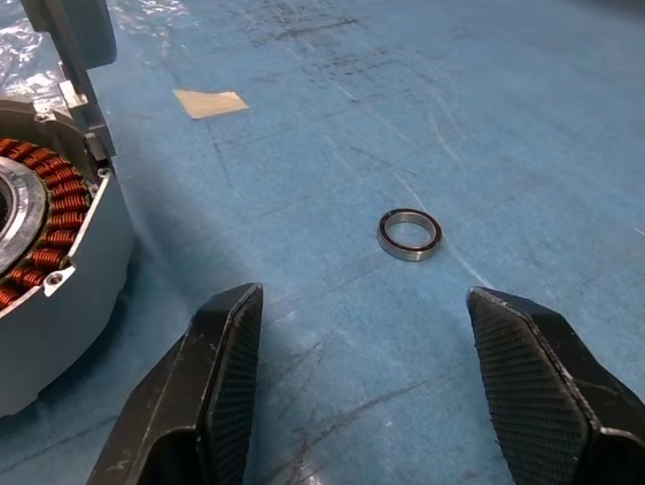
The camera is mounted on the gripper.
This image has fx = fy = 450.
What's the camera's distance to point (331, 238)? Measure in millimetres. A rough figure will do.
=> About 146 mm from the camera.
Compared with point (451, 12), is point (138, 37) closer to the camera?
=> yes
Along the viewing direction, how far away is point (69, 71)? Measure in millimetres. A rough figure will do.
=> Roughly 105 mm from the viewpoint.
From the camera, how far is point (499, 284)? Measure in millimetres. A rough figure will do.
=> Close to 137 mm.
What's the z-distance of point (158, 338) from the camera? Measure in millimetres. A rough figure will do.
=> The camera is 117 mm from point (158, 338).
So how far away from us is point (572, 423) in this picture? Measure in millimetres. A rough figure will do.
=> Estimated at 64 mm.
Determine the distance from point (158, 338) to point (138, 37). Measure in millimetres. A rough figure will do.
=> Estimated: 200 mm.
